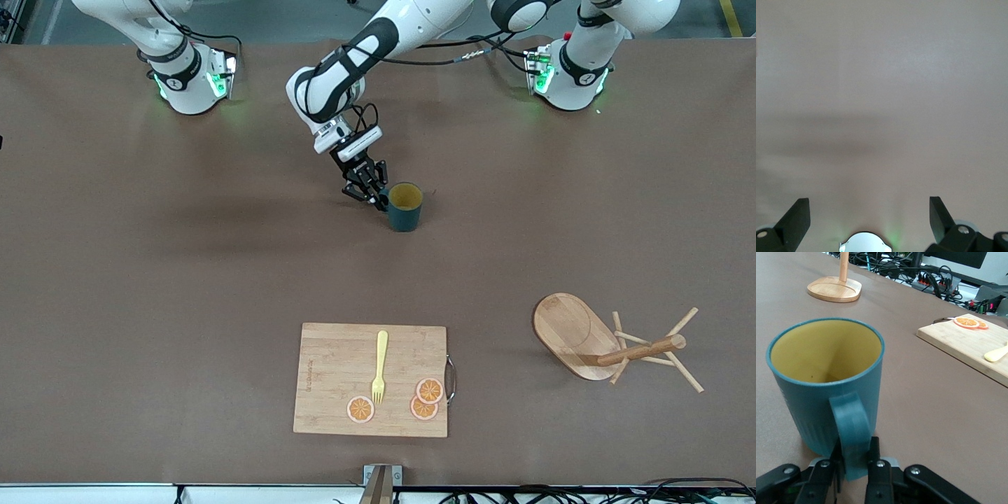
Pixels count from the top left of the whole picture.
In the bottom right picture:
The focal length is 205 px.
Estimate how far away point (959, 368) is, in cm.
35.3
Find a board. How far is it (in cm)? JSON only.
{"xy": [985, 351], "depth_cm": 38.6}
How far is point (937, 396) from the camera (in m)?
0.286
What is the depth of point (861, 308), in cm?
50.2
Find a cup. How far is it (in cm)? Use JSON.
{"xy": [826, 383], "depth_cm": 11.2}
